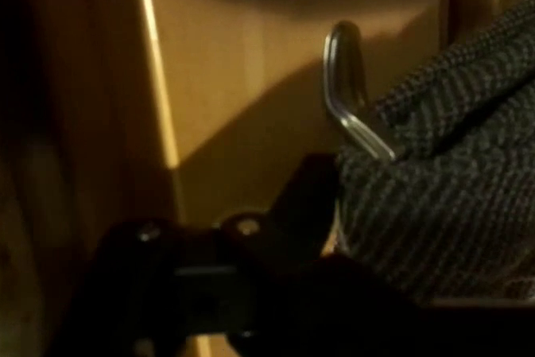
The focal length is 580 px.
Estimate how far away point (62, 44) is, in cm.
10.5
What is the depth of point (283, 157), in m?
0.15
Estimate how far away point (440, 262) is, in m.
0.15
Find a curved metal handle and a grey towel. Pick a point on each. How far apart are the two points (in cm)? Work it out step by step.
Curved metal handle: pixel (343, 71), depth ≈ 15.8 cm
Grey towel: pixel (505, 181), depth ≈ 15.3 cm
Difference across the image ≈ 5.2 cm
Depth difference = 15.8 − 15.3 = 0.5 cm
Total distance = √(difference across the image² + depth difference²) = √(5.2² + 0.5²) = 5.2 cm
